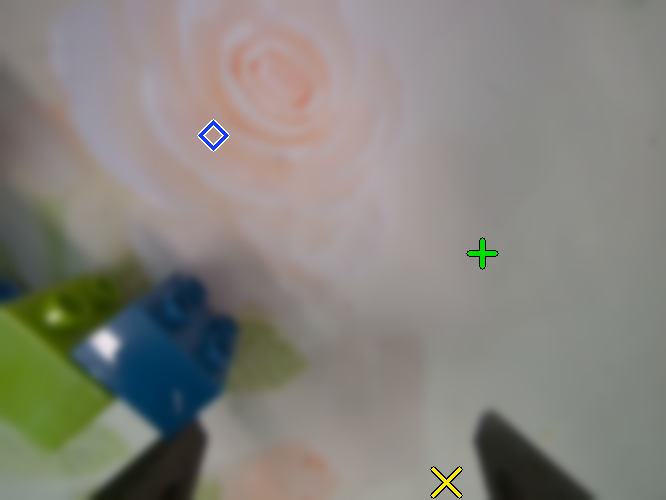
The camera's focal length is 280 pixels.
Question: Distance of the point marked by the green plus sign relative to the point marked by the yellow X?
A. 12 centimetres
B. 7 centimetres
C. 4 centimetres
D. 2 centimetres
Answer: A

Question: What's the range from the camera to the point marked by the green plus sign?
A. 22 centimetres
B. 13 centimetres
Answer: B

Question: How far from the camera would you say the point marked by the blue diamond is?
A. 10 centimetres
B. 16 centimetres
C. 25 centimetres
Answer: A

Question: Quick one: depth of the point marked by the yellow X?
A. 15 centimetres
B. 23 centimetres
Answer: A

